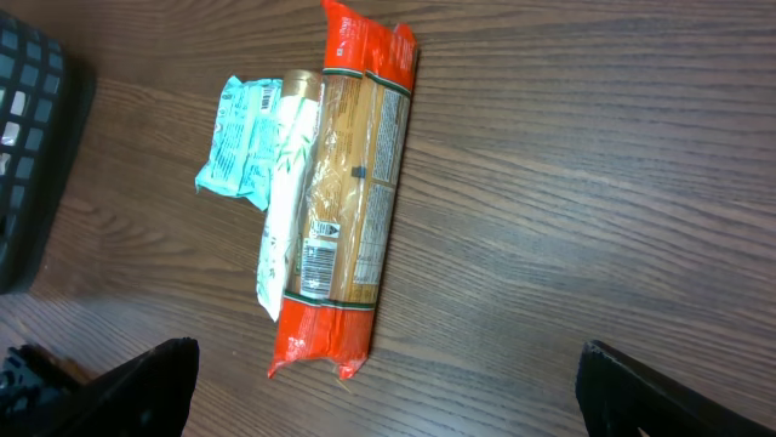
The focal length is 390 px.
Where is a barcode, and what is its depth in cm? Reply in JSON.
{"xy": [319, 250], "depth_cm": 30.3}
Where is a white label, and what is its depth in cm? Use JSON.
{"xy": [381, 193], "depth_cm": 32.4}
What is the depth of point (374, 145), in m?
0.317
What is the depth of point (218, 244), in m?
0.414
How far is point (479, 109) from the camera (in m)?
0.325
